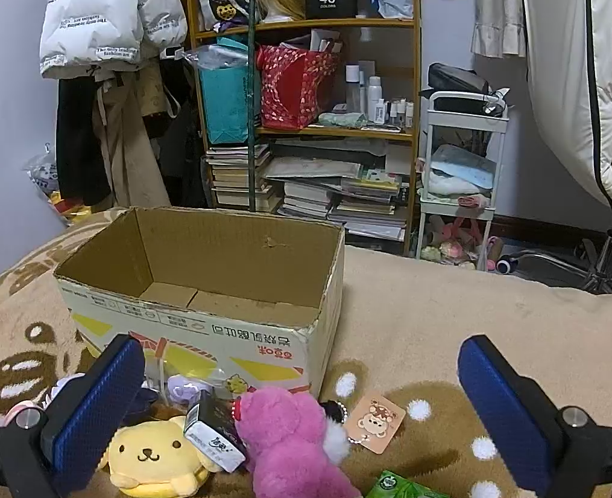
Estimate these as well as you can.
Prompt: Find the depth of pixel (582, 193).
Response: That's 109.6 cm.

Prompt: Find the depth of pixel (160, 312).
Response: That's 26.4 cm.

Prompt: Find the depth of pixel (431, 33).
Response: That's 102.9 cm.

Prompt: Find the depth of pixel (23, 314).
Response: That's 38.8 cm.

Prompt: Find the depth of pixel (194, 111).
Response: That's 123.4 cm.

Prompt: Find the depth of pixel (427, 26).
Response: That's 102.3 cm.

